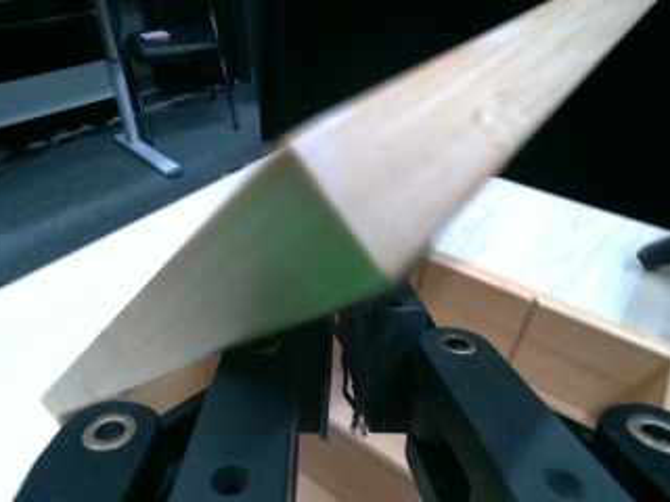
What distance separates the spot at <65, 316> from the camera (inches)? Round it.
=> 14 inches.
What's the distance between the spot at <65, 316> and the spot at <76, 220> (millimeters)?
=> 1371 millimeters.
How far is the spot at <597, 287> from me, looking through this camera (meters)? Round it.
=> 0.40 meters.
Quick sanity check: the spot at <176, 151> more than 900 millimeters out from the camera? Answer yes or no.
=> Yes.
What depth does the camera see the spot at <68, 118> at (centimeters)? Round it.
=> 200 centimeters.
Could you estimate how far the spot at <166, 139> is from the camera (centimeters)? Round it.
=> 208 centimeters.
